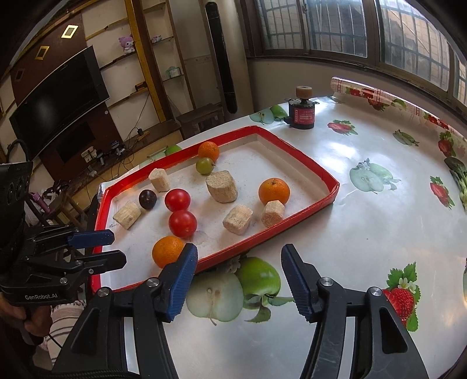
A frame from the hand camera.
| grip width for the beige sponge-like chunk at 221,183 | 0.03 meters |
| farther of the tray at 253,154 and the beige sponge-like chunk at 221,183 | the tray |
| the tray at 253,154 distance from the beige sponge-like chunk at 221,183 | 0.11 meters |
